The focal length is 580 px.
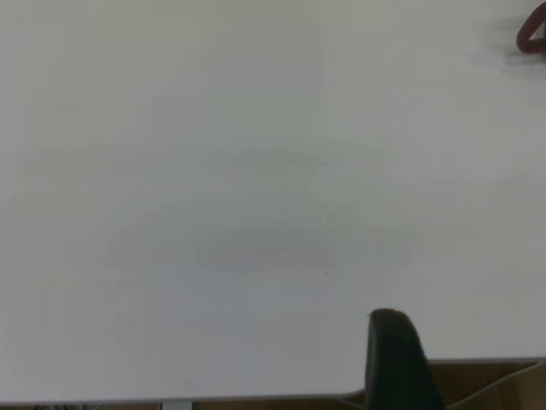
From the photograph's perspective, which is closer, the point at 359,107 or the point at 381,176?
the point at 381,176

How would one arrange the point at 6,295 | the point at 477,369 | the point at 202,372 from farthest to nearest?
the point at 477,369 → the point at 6,295 → the point at 202,372

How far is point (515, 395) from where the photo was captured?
4.259 ft

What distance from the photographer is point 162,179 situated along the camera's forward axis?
1.795 feet

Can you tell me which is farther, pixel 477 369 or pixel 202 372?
pixel 477 369

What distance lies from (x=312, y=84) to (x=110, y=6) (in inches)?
9.61

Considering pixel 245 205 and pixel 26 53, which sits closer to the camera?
pixel 245 205

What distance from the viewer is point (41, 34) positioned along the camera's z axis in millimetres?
631

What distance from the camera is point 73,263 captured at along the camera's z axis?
1.679 feet

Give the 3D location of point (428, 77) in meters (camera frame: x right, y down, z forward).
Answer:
(0.157, -0.129, 0.590)

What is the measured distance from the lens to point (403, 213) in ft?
1.716

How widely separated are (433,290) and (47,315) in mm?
326

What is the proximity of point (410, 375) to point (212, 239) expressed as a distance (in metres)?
0.431

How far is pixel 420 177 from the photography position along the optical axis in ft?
1.769

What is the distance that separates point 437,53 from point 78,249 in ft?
1.324

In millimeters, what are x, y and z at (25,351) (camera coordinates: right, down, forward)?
(-203, 120, 479)

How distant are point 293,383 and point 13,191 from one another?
0.312m

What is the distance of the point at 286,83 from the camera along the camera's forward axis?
593 mm

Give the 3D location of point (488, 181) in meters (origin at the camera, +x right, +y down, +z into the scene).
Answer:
(0.198, -0.022, 0.535)

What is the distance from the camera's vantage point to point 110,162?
55.7 centimetres

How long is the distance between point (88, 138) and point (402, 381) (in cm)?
52.5

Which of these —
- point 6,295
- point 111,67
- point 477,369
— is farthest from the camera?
point 477,369

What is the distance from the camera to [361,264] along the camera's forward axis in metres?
0.502
